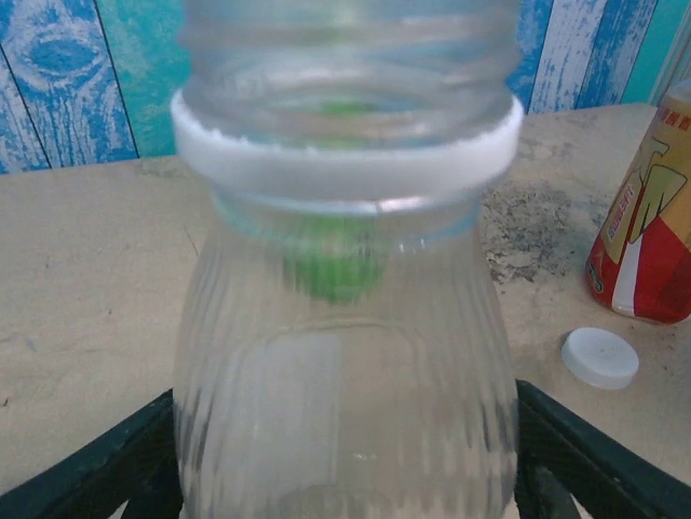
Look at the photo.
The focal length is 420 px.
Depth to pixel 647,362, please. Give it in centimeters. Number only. 26
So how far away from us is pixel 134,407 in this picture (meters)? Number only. 0.23
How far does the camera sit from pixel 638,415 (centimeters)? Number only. 23
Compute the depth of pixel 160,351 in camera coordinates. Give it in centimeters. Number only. 26
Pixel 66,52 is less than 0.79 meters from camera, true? Yes.
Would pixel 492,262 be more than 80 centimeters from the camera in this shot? No.
